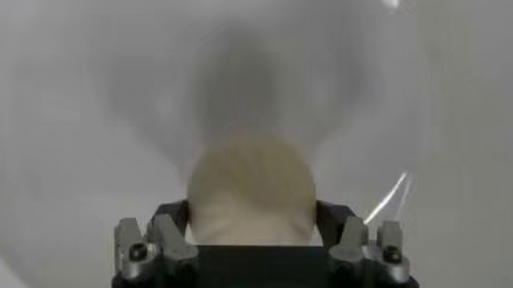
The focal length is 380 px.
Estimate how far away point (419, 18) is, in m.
0.289
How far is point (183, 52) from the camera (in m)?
0.267
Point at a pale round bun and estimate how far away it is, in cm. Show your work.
Location: (251, 186)
Edge pixels: (187, 190), (314, 190)
Span in pixels = 314 - 187 = 127 px
Actual span: about 7.4 cm
Depth = focal length * actual span / span in pixels = 380 * 7.4 / 127 = 22.1 cm
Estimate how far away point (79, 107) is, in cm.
25.7
